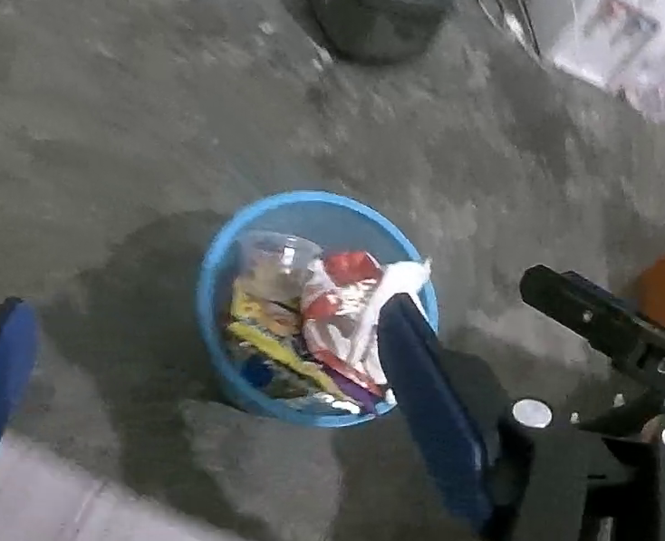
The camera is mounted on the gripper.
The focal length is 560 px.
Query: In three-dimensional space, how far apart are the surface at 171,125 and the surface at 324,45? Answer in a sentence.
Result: The vector from the surface at 171,125 to the surface at 324,45 has a length of 366 mm.
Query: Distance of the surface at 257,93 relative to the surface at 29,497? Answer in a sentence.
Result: The estimated distance from the surface at 257,93 to the surface at 29,497 is 824 mm.
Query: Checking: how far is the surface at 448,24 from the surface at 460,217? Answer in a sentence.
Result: Measured in 3D, the distance from the surface at 448,24 to the surface at 460,217 is 519 mm.
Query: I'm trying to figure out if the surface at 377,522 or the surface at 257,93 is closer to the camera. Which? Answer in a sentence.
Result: Depth-wise, of the surface at 377,522 and the surface at 257,93, the nearer is the surface at 377,522.
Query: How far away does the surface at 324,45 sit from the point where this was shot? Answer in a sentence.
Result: The surface at 324,45 lies at roughly 1010 mm from the camera.
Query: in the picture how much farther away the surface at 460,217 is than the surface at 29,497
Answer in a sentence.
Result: Seen from the camera, the surface at 460,217 lies further off than the surface at 29,497 by about 762 mm.
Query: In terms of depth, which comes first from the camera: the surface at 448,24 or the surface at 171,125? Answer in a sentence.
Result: Checking the surface at 448,24 against the surface at 171,125, the one with less depth is the surface at 171,125.
